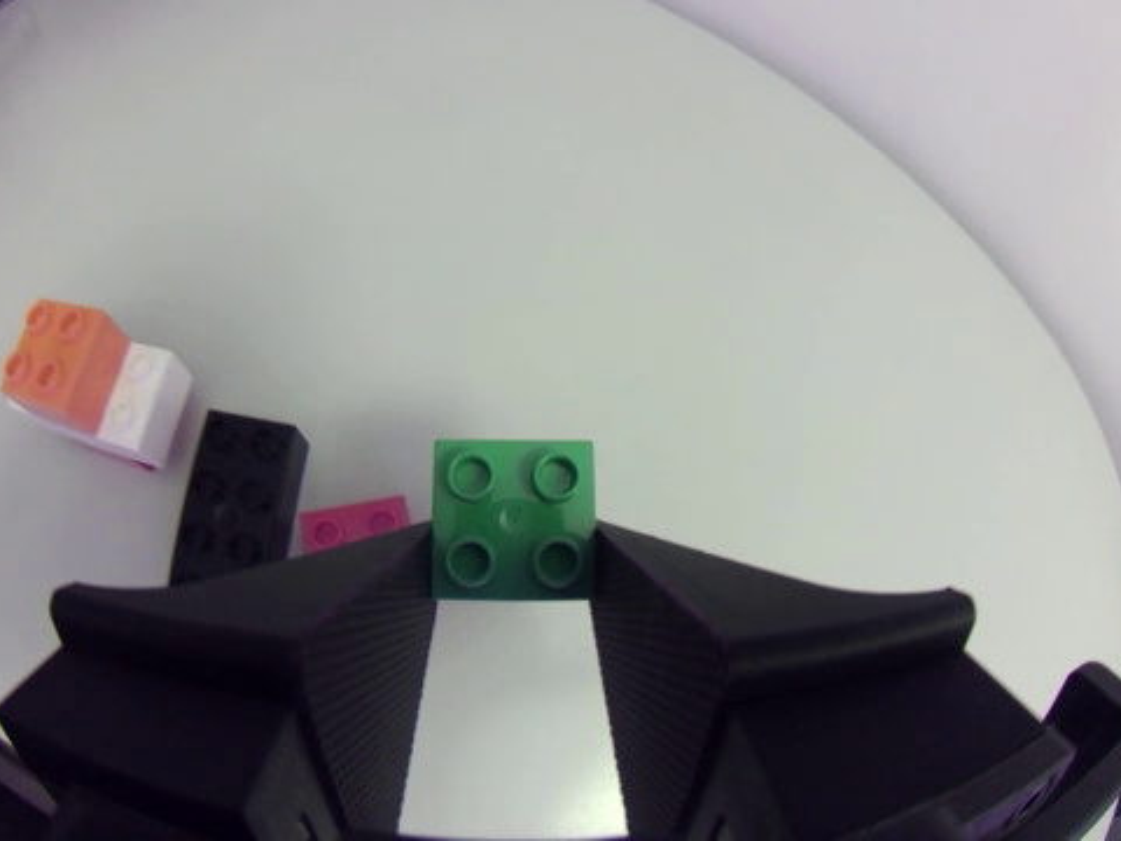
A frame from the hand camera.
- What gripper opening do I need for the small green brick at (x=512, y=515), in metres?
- ~0.031 m
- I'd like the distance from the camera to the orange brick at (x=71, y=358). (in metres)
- ~0.104 m
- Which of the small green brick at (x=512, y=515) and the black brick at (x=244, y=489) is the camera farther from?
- the black brick
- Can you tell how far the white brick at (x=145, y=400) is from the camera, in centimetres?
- ~12.3 cm
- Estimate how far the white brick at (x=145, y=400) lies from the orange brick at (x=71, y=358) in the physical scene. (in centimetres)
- ~2.6 cm
